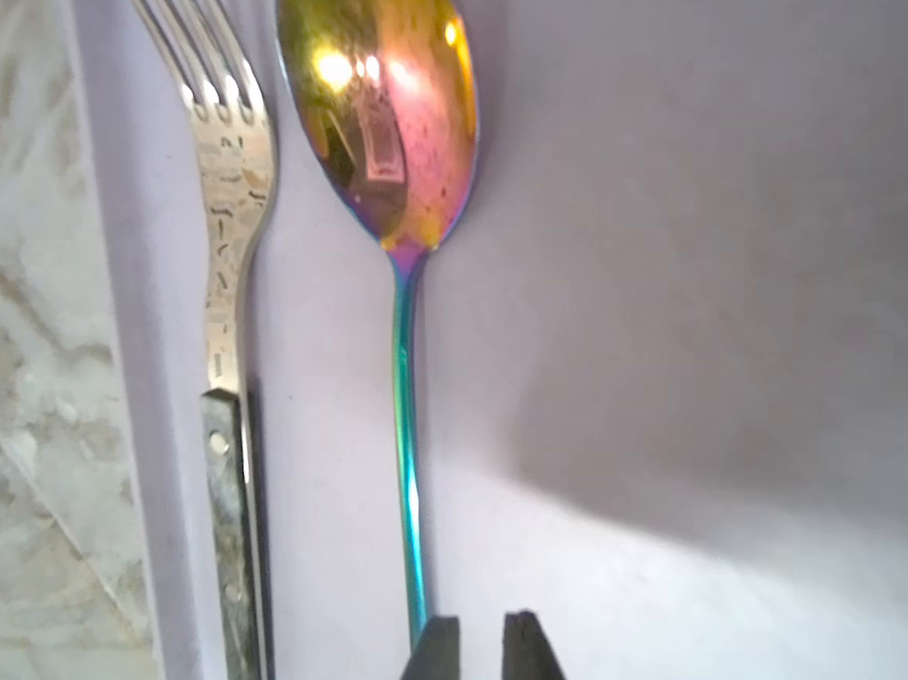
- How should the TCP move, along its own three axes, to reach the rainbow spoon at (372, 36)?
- left: 1.9 cm / up: 9.1 cm / forward: 3.2 cm
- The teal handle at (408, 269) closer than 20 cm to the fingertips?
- yes
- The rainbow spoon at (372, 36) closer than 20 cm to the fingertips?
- yes
